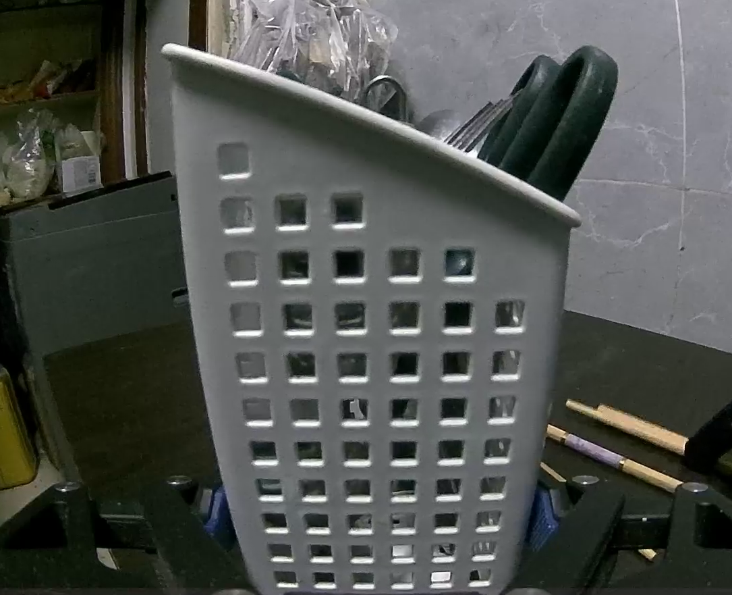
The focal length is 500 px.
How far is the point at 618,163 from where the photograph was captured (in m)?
0.45

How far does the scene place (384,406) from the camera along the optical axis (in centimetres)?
9.1

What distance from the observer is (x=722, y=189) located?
36.7 cm

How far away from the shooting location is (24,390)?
4.248ft

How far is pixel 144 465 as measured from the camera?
253 millimetres

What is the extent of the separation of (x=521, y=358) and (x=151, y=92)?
183.4 cm

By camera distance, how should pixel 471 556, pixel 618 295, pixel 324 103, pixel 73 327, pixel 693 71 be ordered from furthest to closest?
pixel 73 327
pixel 618 295
pixel 693 71
pixel 471 556
pixel 324 103

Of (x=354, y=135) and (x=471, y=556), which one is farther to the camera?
(x=471, y=556)

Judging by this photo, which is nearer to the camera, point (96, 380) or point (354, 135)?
point (354, 135)

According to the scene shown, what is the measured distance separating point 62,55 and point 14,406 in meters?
1.27

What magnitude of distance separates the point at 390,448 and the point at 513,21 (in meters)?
0.55

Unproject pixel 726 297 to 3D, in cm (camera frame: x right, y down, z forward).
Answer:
(33.2, -0.7, 38.2)

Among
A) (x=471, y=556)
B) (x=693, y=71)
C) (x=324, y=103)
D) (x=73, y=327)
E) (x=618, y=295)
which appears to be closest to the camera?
(x=324, y=103)

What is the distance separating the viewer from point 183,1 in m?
1.24

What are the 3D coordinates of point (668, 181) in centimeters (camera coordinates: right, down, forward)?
(28.4, -11.5, 40.9)

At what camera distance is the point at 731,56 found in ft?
1.07

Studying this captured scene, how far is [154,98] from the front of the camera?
1551 millimetres

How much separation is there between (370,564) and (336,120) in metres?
0.09

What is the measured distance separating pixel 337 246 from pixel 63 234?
1047mm

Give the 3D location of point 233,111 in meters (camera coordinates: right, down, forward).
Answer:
(-0.023, -0.032, 0.082)

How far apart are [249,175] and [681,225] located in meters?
0.45

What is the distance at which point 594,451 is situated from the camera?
24.3 centimetres

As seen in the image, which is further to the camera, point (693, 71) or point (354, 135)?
point (693, 71)
